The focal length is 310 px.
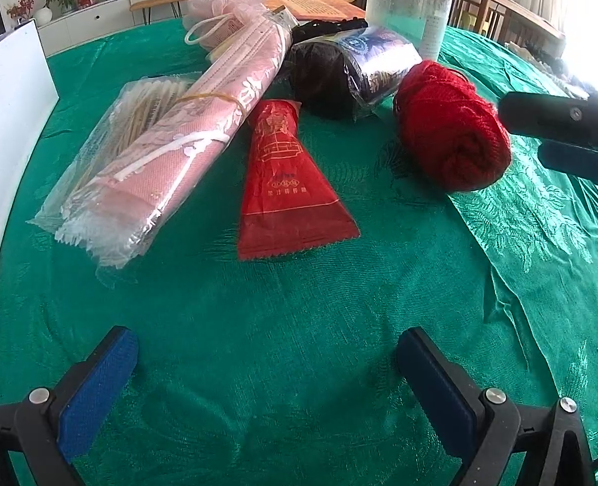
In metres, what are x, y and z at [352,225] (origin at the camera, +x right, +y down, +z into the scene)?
(0.020, -0.006, 0.111)

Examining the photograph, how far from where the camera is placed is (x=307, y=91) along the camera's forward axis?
188 millimetres

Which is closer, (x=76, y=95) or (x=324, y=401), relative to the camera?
(x=324, y=401)

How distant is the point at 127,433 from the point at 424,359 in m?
0.11

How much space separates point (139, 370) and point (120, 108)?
0.16 meters

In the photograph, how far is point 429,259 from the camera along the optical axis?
0.14 meters

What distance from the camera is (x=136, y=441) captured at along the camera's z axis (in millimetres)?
80

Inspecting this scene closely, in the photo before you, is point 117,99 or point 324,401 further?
point 117,99

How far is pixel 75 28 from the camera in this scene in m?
1.52

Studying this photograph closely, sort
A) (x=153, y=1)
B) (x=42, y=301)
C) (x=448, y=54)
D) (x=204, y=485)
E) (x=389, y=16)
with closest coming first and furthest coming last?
(x=204, y=485), (x=42, y=301), (x=389, y=16), (x=448, y=54), (x=153, y=1)

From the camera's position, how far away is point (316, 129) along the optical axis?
0.627 feet

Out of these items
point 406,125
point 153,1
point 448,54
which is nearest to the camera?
point 406,125

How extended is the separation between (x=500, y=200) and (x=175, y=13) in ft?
8.72

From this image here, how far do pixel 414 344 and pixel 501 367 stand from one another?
5.6 cm

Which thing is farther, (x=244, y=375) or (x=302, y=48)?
(x=302, y=48)

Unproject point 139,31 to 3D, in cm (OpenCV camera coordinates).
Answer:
(-24.1, -33.6, 34.9)

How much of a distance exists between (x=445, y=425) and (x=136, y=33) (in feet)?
1.80

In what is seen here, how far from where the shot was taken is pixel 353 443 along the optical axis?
0.293 feet

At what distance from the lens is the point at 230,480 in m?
0.08

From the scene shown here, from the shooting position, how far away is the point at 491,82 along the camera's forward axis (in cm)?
30.2

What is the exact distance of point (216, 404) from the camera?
9.4 cm

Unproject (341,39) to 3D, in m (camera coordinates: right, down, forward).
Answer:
(0.031, -0.133, 0.168)
